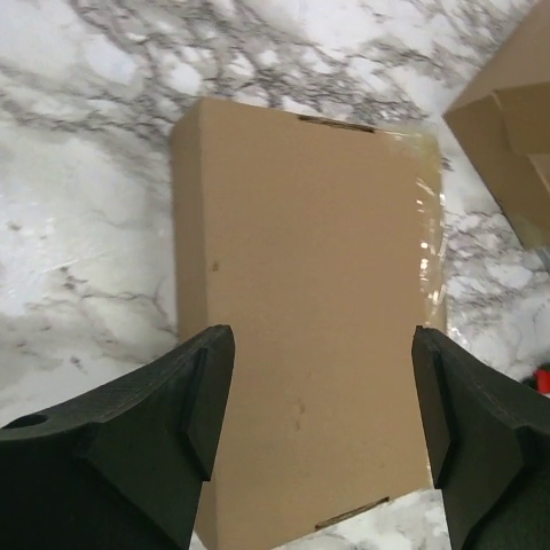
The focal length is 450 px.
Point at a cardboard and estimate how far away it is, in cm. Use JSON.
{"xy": [297, 220], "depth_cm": 27.4}
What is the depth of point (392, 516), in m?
0.39
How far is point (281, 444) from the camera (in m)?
0.27
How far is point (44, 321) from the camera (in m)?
0.25
